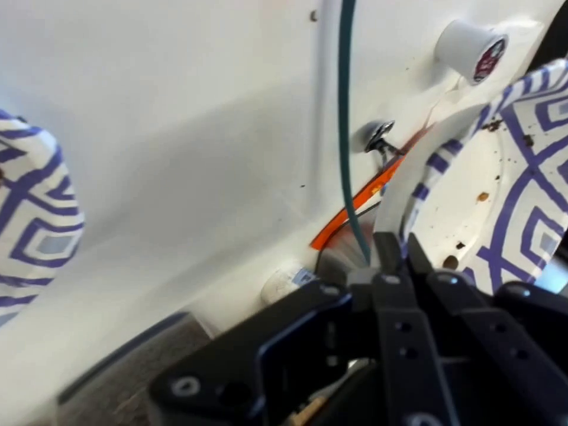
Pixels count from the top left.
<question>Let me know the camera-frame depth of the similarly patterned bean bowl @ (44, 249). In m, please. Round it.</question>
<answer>0.23 m</answer>
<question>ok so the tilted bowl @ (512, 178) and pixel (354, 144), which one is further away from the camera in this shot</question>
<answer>pixel (354, 144)</answer>
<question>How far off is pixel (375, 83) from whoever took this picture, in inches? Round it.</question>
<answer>14 in</answer>
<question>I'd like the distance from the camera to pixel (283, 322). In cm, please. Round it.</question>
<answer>11 cm</answer>
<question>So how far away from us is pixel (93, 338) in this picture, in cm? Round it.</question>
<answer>34 cm</answer>
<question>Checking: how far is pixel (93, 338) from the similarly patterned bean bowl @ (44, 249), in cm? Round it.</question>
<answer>14 cm</answer>
